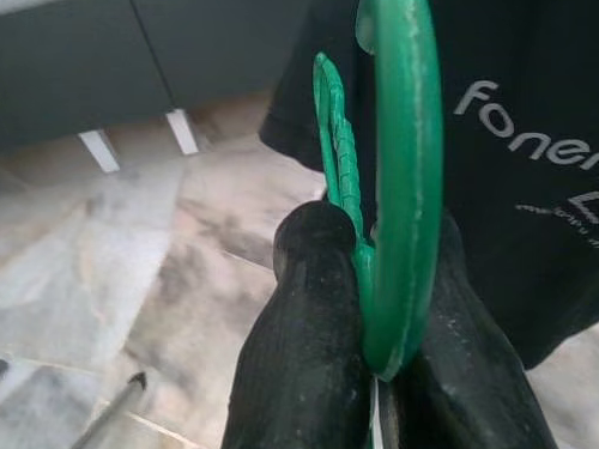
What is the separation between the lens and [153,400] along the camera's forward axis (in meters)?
0.886

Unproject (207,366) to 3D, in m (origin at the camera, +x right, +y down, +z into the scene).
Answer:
(-0.168, 0.263, 0.906)

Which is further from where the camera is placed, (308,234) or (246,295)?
(246,295)

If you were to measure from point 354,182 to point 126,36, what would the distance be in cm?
86.8

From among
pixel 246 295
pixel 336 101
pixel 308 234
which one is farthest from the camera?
pixel 246 295

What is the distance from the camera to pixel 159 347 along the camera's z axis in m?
0.943

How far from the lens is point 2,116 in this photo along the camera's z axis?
909 mm

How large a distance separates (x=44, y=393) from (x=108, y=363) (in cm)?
12.3

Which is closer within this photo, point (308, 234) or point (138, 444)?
point (308, 234)

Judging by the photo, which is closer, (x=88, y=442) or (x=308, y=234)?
(x=308, y=234)

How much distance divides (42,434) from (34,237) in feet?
1.490

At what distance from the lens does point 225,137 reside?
121.8 cm

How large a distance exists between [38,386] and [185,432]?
313 mm

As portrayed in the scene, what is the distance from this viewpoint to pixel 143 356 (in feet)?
3.077

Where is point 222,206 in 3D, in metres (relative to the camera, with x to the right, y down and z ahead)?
(-0.175, -0.041, 1.111)

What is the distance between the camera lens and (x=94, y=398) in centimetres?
90.7

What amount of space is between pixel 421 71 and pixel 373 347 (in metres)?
0.034

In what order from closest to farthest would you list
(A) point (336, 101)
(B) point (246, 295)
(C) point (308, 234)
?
(C) point (308, 234), (A) point (336, 101), (B) point (246, 295)

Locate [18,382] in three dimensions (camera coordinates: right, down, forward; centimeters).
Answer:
(-53.4, 30.1, 94.7)

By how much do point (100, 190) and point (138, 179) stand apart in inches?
3.77

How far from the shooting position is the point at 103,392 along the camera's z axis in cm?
91.0

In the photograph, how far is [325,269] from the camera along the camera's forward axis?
70 mm

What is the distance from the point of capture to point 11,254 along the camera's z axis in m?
1.121
